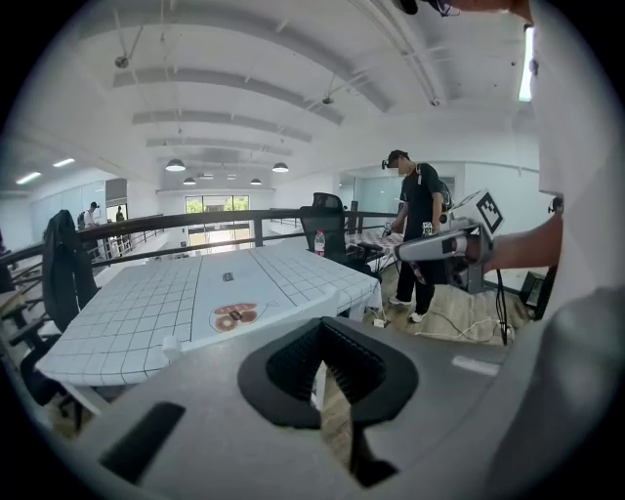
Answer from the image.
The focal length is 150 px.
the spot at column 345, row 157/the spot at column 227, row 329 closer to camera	spot at column 227, row 329
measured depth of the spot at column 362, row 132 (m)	3.05
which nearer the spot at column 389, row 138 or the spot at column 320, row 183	spot at column 389, row 138
